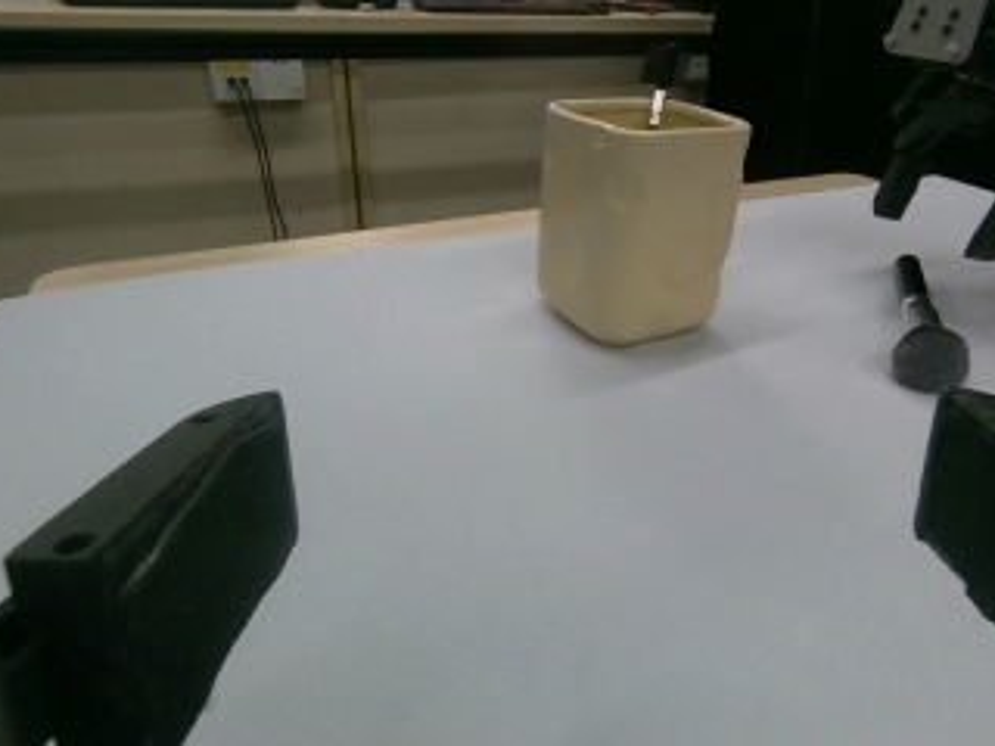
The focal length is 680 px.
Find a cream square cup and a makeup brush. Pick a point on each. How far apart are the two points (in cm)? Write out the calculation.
Cream square cup: pixel (642, 184), depth ~ 29.9 cm
Makeup brush: pixel (928, 359), depth ~ 32.1 cm
Offset across the image ~ 16.0 cm
Depth offset = 32.1 - 29.9 = 2.2 cm
Straight-line distance = sqrt(offset across the image**2 + depth offset**2) = sqrt(16.0**2 + 2.2**2) = 16.2 cm
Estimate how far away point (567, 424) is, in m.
0.290
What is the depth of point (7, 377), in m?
0.305
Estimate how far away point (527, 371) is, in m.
0.326
